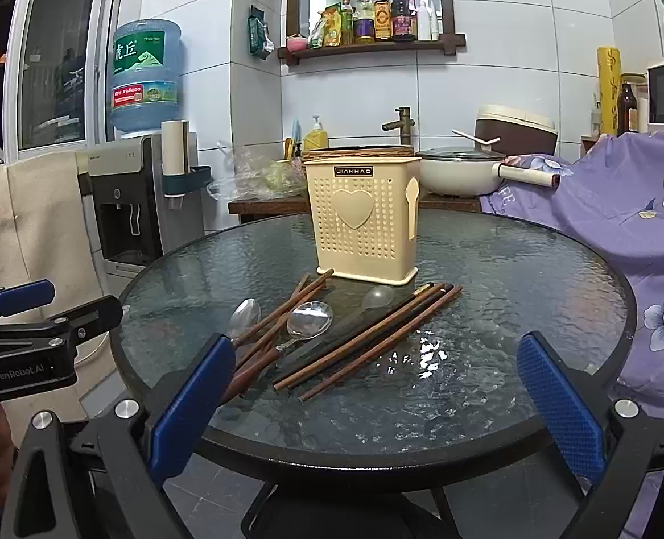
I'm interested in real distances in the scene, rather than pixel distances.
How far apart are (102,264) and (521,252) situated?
1340 mm

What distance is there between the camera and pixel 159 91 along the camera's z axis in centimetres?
95.1

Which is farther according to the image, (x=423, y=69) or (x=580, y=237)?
(x=423, y=69)

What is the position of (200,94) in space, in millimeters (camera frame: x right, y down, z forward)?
(-489, -607, 1083)

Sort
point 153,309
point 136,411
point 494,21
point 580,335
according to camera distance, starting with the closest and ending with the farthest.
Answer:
point 136,411, point 580,335, point 153,309, point 494,21

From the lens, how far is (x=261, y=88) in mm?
1228

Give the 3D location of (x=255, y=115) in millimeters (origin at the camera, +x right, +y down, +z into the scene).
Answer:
(-304, -574, 1219)

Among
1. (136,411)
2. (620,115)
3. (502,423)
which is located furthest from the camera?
(620,115)

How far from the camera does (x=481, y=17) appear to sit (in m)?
1.031

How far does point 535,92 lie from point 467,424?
1373mm

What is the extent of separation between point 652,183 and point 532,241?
472mm

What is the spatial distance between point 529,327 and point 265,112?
129.2 centimetres

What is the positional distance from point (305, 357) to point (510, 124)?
1.044 meters

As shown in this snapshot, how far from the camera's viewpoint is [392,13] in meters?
1.056

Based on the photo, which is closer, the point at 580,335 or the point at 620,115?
the point at 580,335

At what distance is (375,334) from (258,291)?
188 mm

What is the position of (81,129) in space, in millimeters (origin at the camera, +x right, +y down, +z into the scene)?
(-965, -480, 991)

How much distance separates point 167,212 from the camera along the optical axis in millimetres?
1046

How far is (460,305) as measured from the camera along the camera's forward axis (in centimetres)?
37.5

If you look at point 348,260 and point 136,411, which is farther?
point 348,260

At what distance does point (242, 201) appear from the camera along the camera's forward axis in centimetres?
111.5

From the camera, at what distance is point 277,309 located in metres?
0.372

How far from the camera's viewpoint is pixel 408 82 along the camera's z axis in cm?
122.8
